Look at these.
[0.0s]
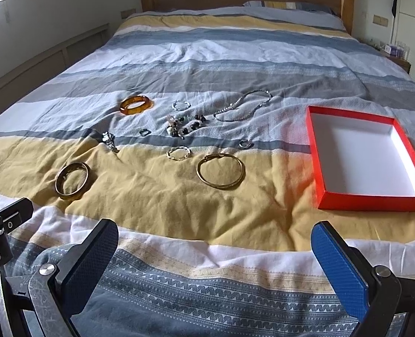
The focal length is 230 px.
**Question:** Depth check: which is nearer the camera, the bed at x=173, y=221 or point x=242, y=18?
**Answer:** The nearer one is the bed at x=173, y=221.

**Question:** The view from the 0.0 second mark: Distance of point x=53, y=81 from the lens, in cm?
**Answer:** About 76.3 cm.

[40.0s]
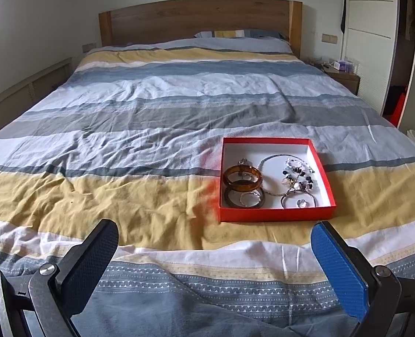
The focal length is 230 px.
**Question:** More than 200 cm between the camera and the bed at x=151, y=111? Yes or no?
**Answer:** No

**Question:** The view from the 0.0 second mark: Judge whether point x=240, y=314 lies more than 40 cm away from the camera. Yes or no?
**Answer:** No

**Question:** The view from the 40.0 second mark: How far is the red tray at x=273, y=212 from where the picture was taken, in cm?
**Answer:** The red tray at x=273, y=212 sits about 35.3 cm away.

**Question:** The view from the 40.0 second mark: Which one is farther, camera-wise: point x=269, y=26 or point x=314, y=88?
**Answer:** Farther: point x=269, y=26

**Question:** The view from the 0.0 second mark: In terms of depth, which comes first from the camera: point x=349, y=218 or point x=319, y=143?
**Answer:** Point x=349, y=218 is in front.

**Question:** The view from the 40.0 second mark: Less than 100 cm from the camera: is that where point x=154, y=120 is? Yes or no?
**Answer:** Yes

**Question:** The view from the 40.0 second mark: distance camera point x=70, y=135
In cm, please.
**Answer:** The camera is 62.0 cm from point x=70, y=135.

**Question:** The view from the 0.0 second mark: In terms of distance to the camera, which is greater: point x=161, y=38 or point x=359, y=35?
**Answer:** Point x=359, y=35 is deeper.

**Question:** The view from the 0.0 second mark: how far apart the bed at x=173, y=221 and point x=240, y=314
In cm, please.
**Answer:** They're about 13.9 cm apart.

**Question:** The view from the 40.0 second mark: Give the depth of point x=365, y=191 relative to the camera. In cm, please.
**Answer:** Close to 38.8 cm.

